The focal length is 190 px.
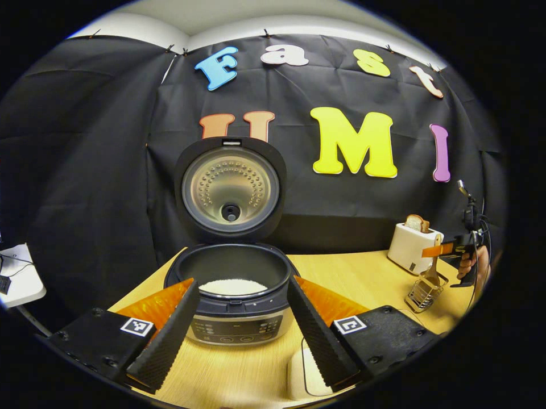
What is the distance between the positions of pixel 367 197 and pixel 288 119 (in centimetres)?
43.2

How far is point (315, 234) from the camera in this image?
2.121 ft

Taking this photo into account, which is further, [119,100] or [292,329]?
[119,100]

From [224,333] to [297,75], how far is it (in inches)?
35.86

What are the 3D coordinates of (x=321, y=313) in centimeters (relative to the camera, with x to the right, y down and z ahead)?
(3.3, 7.5, 9.0)

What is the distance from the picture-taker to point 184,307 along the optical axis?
91 mm

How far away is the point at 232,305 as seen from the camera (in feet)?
0.56

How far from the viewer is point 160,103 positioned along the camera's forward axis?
616 millimetres

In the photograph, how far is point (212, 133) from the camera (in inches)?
24.58

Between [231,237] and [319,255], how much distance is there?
43.3 cm

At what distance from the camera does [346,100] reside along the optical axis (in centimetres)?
54.0

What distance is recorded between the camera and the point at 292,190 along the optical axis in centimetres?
62.1

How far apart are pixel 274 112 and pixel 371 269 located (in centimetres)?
71.7

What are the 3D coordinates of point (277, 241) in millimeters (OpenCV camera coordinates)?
(20, 156, 666)

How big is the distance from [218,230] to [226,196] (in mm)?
76

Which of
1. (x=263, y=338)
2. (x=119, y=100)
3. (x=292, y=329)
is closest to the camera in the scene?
(x=263, y=338)

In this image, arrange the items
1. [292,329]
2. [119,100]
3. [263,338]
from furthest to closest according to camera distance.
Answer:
[119,100], [292,329], [263,338]

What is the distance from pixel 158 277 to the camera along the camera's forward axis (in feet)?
1.24

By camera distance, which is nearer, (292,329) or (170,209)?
(292,329)

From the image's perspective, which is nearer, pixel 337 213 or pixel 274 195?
pixel 274 195

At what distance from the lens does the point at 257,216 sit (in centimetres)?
35.2

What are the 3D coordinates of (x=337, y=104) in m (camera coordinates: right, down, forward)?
(0.259, -0.423, 0.551)

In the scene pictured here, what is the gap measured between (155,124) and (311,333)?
92.0cm
